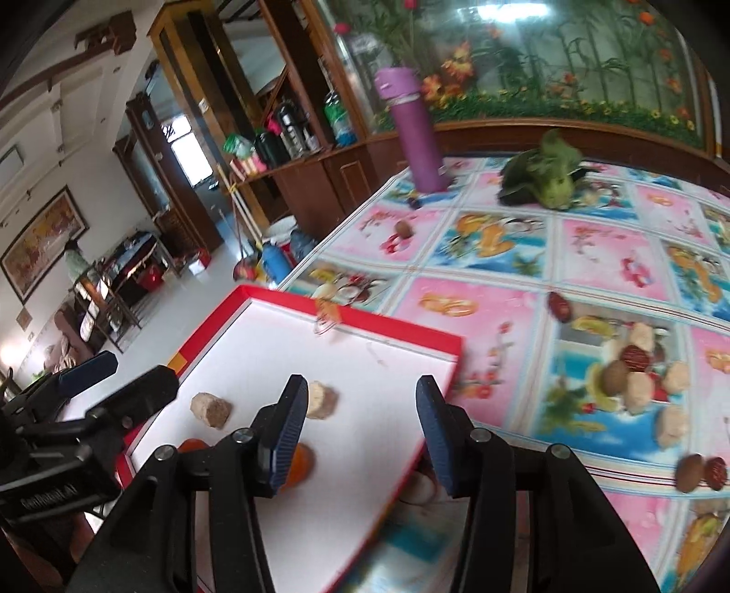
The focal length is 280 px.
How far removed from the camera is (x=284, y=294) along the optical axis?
0.899 feet

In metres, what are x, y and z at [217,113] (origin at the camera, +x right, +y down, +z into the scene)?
(-1.000, -1.348, 1.407)

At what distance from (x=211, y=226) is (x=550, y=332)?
383.2 cm

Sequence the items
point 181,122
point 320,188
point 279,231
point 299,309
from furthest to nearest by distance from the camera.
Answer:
point 181,122
point 279,231
point 320,188
point 299,309

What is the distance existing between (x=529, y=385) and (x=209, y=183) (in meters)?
5.200

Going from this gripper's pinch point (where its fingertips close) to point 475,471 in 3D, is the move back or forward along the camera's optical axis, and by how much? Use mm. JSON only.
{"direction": "back", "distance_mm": 64}

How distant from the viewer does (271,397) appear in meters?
0.215

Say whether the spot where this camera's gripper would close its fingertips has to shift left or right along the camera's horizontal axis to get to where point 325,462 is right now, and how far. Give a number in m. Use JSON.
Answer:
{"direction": "left", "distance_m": 0.025}

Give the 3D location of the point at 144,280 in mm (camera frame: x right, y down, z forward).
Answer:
(-3090, -402, 3116)

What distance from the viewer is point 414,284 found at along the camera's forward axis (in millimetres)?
275

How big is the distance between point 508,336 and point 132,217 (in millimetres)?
5252

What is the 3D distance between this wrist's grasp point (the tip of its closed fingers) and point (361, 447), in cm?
6.5

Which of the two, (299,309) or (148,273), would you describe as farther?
(148,273)

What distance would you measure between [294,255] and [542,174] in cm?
149.3

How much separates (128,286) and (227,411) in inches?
162.89

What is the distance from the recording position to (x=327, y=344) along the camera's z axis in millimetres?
243

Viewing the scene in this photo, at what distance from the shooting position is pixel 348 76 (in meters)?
1.029

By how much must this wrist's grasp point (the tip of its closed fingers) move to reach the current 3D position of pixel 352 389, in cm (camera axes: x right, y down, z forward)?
(-0.8, 2.4, 7.4)

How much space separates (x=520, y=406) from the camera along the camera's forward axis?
0.503 ft

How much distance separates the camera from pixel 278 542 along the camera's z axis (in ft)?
0.413

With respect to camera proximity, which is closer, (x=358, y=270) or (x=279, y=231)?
(x=358, y=270)

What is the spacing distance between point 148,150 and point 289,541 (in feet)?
12.867

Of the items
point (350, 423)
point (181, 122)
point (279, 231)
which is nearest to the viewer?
point (350, 423)

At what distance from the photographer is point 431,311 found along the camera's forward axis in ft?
0.795

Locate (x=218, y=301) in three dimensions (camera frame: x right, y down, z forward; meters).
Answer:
(-1.185, -0.059, 2.111)

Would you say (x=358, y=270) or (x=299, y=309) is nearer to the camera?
(x=299, y=309)

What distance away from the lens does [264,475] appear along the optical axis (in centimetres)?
6.6
